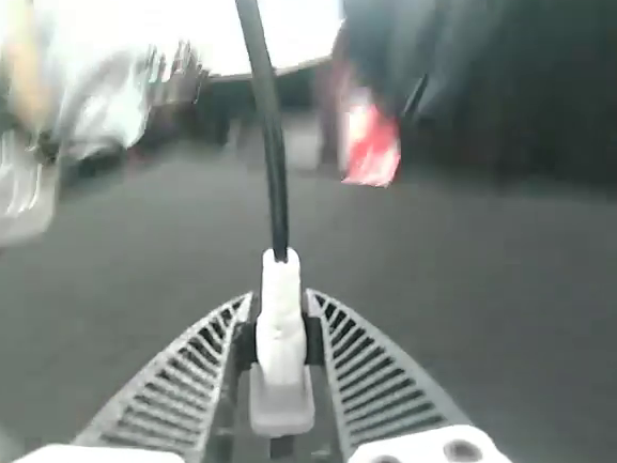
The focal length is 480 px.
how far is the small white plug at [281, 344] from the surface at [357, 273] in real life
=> ~22.7 cm
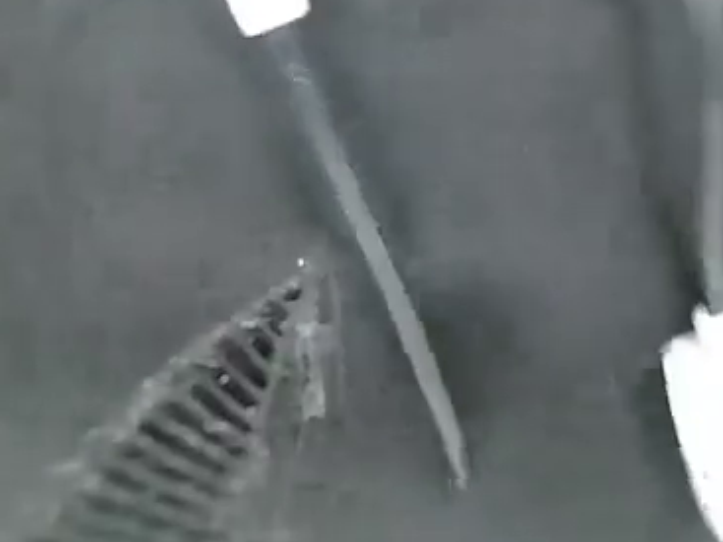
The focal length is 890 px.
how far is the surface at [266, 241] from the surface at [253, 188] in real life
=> ~1.3 cm
